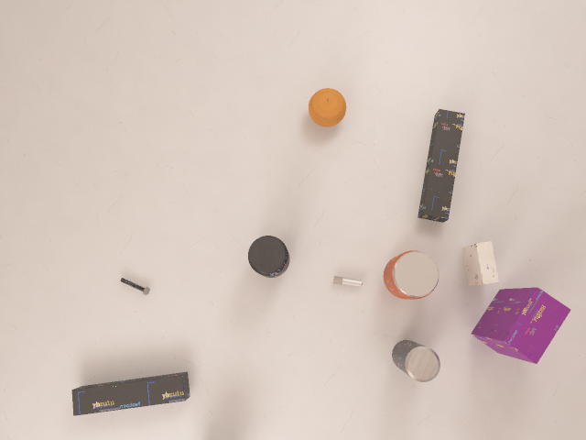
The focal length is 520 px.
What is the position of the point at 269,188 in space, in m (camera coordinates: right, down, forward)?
(-0.044, -0.059, 0.968)

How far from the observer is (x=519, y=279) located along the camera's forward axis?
36.65 inches

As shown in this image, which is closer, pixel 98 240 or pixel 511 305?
pixel 511 305

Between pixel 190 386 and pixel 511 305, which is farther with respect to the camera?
pixel 190 386

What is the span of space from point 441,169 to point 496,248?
177mm

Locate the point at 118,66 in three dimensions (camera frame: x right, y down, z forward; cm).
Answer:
(-34.0, -29.9, 101.3)

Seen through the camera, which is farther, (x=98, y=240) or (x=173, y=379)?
(x=98, y=240)

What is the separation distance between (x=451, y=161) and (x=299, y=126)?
0.29 m

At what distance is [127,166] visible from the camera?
38.68 inches

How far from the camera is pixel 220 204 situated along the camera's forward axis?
0.97 meters

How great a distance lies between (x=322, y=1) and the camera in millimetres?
1022

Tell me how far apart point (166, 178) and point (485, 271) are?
1.944 ft

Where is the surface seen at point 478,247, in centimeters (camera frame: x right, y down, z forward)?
(30.8, 4.5, 86.3)

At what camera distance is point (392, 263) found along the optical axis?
86.2 cm

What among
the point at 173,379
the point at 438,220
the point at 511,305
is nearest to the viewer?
the point at 511,305

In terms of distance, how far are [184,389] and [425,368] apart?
0.40 metres

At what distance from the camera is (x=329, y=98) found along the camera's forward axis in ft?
3.03

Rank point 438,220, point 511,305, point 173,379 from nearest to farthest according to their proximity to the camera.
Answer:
1. point 511,305
2. point 173,379
3. point 438,220

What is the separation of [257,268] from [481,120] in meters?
0.51

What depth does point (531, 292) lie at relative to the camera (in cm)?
78.3

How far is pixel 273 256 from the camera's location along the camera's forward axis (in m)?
0.84

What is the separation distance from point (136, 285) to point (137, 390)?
180 millimetres

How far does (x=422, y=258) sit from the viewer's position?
84.2 cm
